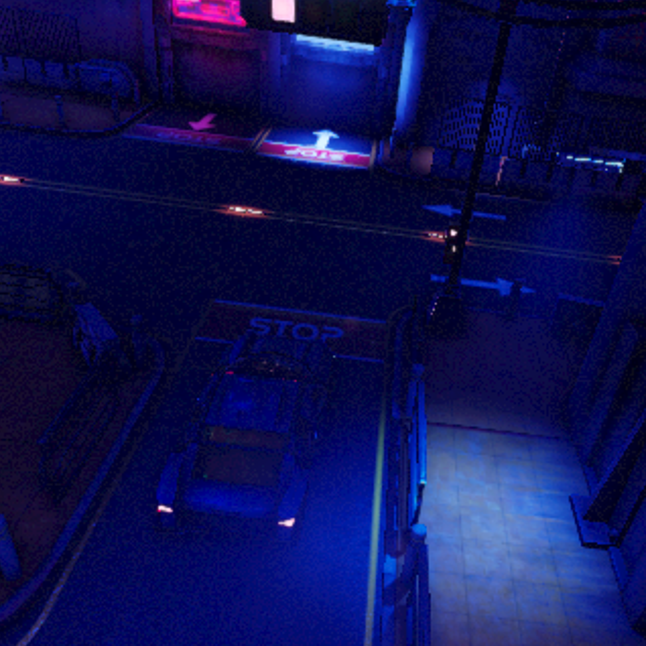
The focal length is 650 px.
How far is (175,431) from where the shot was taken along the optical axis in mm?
11705

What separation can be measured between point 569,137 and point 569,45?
4.25 metres

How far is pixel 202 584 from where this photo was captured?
883 cm

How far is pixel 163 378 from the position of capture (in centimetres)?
1310

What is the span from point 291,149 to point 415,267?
10.9m

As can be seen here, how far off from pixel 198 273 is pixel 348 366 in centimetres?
539

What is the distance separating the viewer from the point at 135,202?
21067 mm

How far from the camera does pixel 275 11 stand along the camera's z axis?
1292 centimetres

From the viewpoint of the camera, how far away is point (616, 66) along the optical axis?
2384 centimetres

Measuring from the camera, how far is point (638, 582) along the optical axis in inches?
328

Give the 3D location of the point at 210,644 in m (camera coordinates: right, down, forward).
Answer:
(-1.45, 4.18, 8.00)

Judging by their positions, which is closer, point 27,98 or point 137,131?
point 137,131

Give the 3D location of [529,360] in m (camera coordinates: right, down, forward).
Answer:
(4.68, 0.91, 14.36)

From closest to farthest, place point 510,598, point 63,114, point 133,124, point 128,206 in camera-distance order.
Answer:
point 510,598 < point 128,206 < point 63,114 < point 133,124

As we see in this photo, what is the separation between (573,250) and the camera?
819 inches

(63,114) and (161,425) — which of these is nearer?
(161,425)

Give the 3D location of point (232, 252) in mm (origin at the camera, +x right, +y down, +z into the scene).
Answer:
(-2391, -1753, 18484)

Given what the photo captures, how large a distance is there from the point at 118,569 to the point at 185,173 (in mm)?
17086

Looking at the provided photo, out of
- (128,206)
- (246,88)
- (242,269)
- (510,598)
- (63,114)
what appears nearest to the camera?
(510,598)

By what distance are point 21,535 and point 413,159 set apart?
21.8m

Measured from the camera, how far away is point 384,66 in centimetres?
2976

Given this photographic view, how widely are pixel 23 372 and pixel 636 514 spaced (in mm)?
11025
